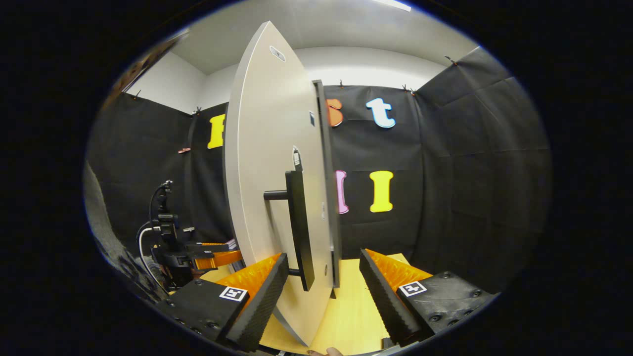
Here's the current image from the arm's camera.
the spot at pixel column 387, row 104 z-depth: 967 mm
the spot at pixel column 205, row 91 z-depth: 1032 mm
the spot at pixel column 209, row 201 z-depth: 906 mm
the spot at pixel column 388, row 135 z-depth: 961 mm
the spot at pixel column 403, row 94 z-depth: 960 mm
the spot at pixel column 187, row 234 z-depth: 819 mm
